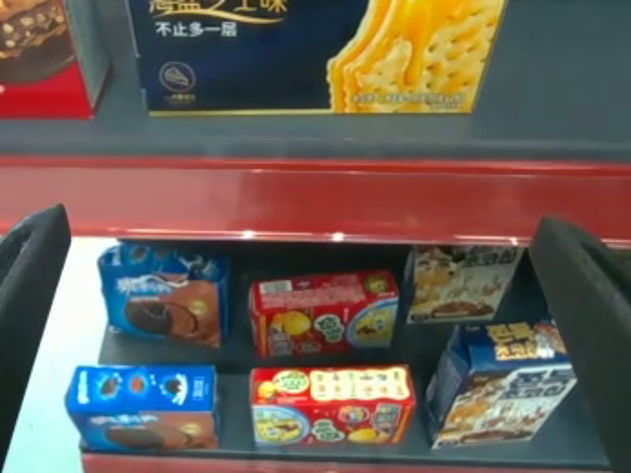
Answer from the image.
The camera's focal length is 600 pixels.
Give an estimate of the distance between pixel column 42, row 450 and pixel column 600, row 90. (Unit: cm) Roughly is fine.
~97 cm
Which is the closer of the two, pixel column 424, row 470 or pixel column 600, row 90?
pixel column 600, row 90
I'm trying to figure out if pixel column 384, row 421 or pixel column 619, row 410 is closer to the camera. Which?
pixel column 619, row 410
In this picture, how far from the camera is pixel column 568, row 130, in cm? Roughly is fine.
~28 cm
